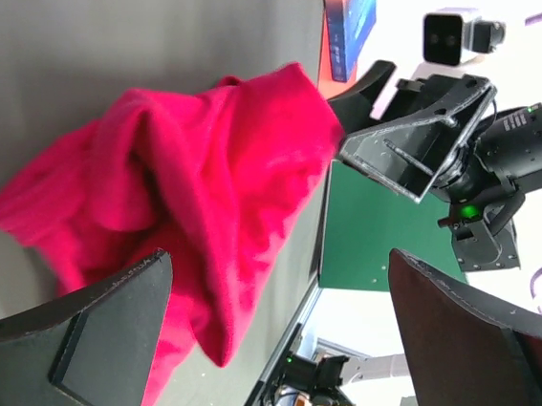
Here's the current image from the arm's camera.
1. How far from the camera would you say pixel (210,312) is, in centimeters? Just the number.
18.7
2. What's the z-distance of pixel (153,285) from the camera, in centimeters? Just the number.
12.7
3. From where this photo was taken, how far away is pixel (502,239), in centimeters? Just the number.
36.4
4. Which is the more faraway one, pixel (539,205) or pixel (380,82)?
pixel (539,205)
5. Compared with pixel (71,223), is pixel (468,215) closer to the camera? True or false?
false
